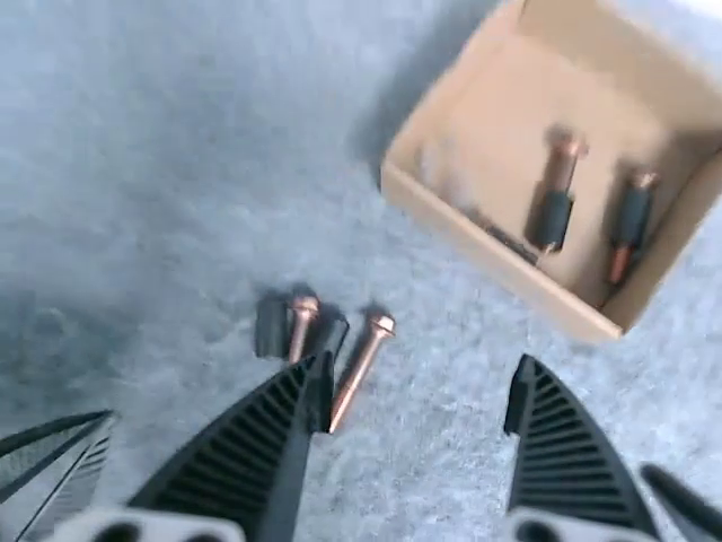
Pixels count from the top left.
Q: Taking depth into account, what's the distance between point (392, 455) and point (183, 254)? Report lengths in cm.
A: 17.7 centimetres
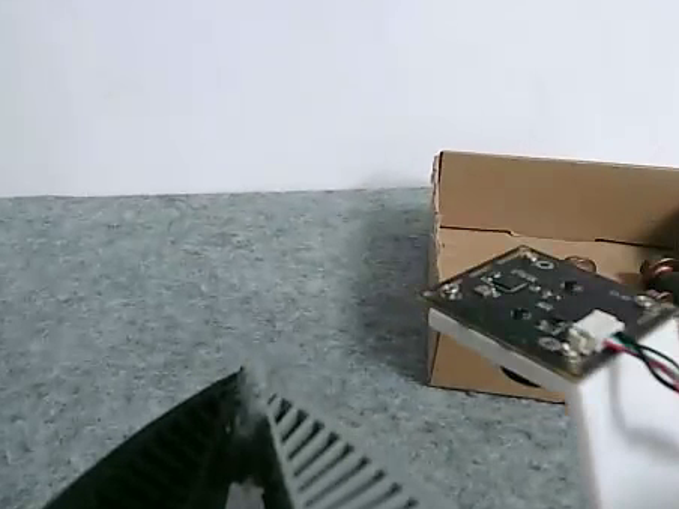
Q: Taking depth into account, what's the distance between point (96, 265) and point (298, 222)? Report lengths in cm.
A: 12.8 centimetres
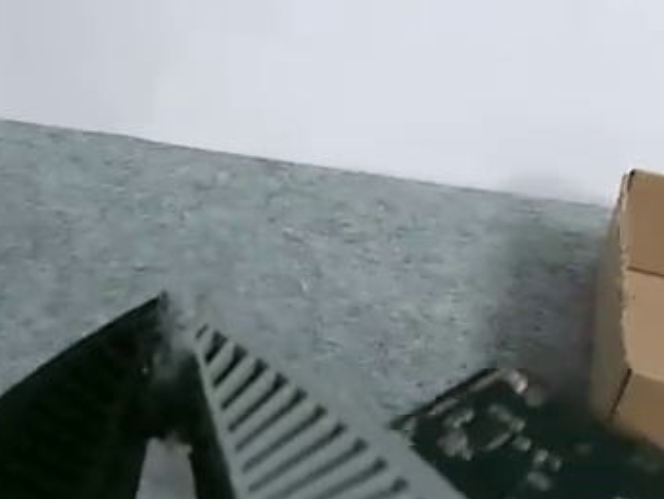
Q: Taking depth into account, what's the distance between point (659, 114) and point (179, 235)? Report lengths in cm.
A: 25.7 centimetres
